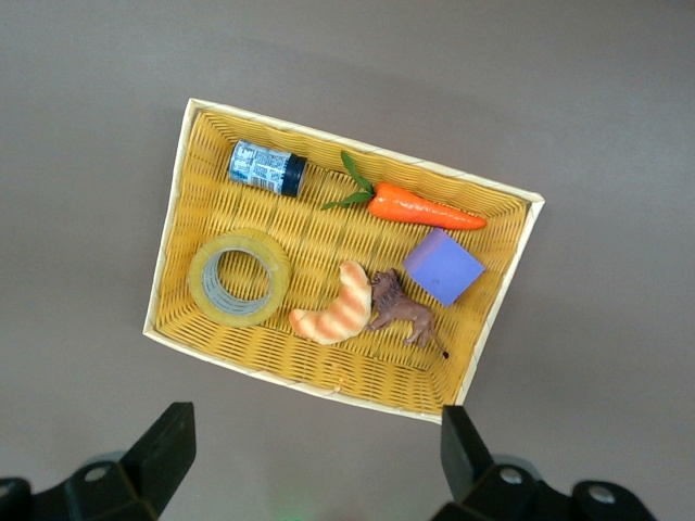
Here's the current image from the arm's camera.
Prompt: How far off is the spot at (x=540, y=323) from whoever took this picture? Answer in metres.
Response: 0.538

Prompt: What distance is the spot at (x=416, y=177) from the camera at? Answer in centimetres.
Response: 46.1

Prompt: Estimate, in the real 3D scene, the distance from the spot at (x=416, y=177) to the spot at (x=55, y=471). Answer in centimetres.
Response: 65.8

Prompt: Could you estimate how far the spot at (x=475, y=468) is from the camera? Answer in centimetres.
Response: 11.3

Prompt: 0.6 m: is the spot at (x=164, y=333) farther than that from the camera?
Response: No

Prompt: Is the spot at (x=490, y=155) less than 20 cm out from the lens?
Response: No

